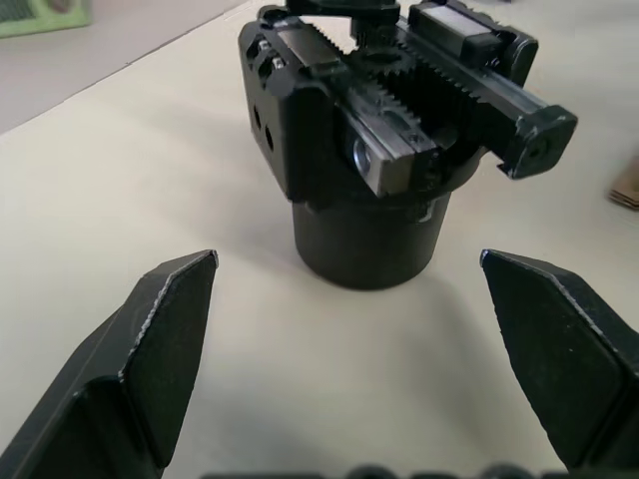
Depth of pixel x=477, y=315 from the viewer (centimetres)? Roughly is fine.
Answer: 12
In three-dimensional space, how far apart are pixel x=306, y=99 and pixel x=477, y=315 (centimetres)? Roughly is fine.
Answer: 8
Pixel x=348, y=290 is less than 18 cm from camera, true?
Answer: Yes.
Pixel x=171, y=348 is how far from pixel x=82, y=15 (centimetres)? Roughly is fine.
Answer: 30
distance from camera to pixel x=82, y=15 (centimetres)? Roughly is fine.
Answer: 27
I need to know: is pixel x=438, y=330 over 16 cm from the camera?
Answer: No.
